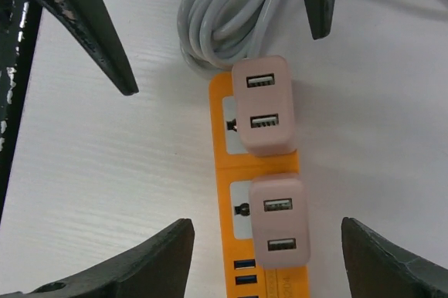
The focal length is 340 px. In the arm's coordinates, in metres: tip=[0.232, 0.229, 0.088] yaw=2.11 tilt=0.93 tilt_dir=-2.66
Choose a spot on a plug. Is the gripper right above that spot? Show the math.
Plug: at (260, 73)
Going straight down, the gripper lands at: (265, 223)
Error right in the image ≈ -0.002 m
Error up in the image ≈ 0.067 m
Image right, in the arm's axes = (cos(yaw), sin(yaw)) = (cos(2.11), sin(2.11)) = (-0.513, 0.858)
Image up, in the arm's axes = (-sin(yaw), cos(yaw)) = (-0.858, -0.513)
Move = error right · image right + error up · image up = -0.002 · (-0.513, 0.858) + 0.067 · (-0.858, -0.513) = (-0.056, -0.036) m
Target = tip + move = (0.232, 0.229) + (-0.056, -0.036) = (0.176, 0.193) m
Distance to move = √((-0.056)² + (-0.036)²) = 0.067 m
Lined up (within 0.02 m)? 0.067 ≥ 0.02, so no
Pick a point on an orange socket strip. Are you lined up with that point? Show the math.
Orange socket strip: at (281, 289)
Going straight down, the gripper lands at: (265, 223)
Error right in the image ≈ 0.012 m
Error up in the image ≈ -0.042 m
Image right, in the arm's axes = (cos(yaw), sin(yaw)) = (cos(2.11), sin(2.11)) = (-0.513, 0.858)
Image up, in the arm's axes = (-sin(yaw), cos(yaw)) = (-0.858, -0.513)
Move = error right · image right + error up · image up = 0.012 · (-0.513, 0.858) + (-0.042) · (-0.858, -0.513) = (0.030, 0.032) m
Target = tip + move = (0.232, 0.229) + (0.030, 0.032) = (0.262, 0.261) m
Distance to move = √(0.030² + 0.032²) = 0.044 m
Lined up (within 0.02 m)? 0.044 ≥ 0.02, so no
